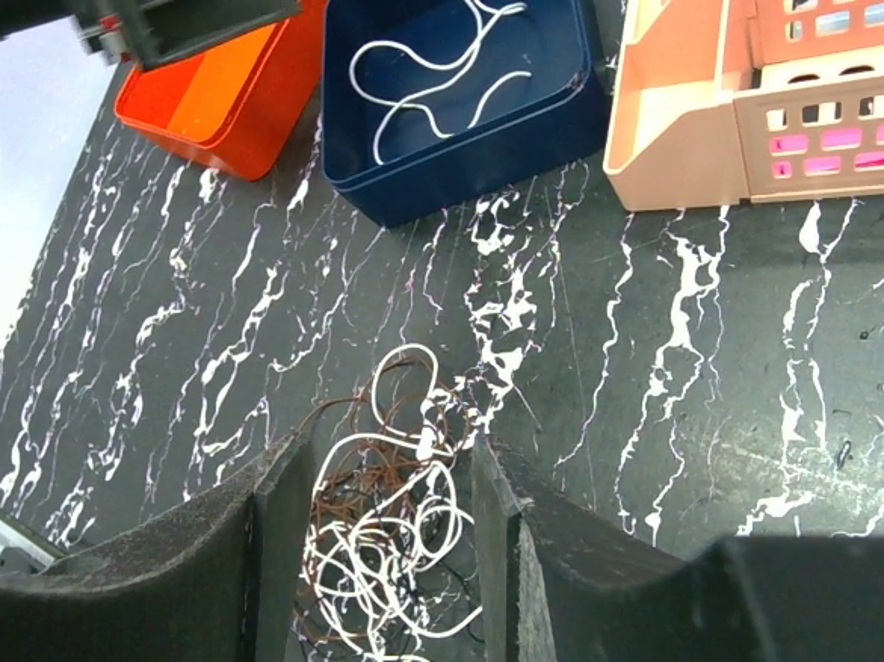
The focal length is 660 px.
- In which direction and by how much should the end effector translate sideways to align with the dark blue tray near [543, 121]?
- Should be 3.2 inches to the right.
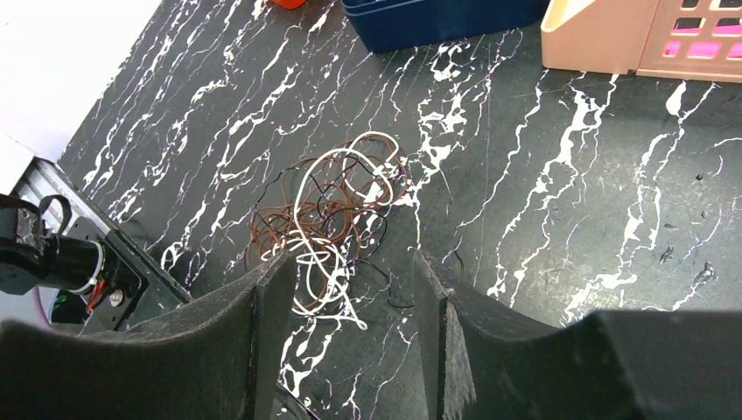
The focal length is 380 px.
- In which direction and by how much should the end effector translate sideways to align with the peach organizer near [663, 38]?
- Should be 8.0 inches to the right.
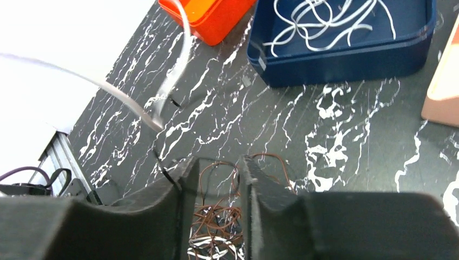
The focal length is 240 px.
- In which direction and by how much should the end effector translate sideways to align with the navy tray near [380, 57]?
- Should be 6.1 inches to the right.
